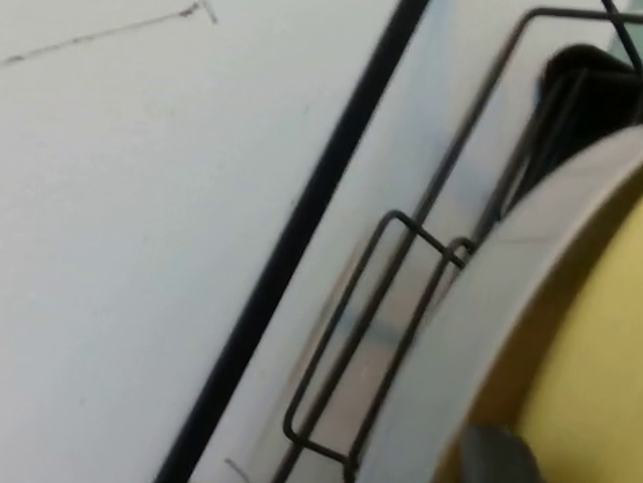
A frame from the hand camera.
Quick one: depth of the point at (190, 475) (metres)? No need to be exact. 0.24 m
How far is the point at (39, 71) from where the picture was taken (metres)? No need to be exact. 0.19 m
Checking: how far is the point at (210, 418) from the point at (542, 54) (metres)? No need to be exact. 0.18 m
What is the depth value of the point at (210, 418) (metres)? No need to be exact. 0.24 m
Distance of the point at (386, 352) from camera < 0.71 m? yes
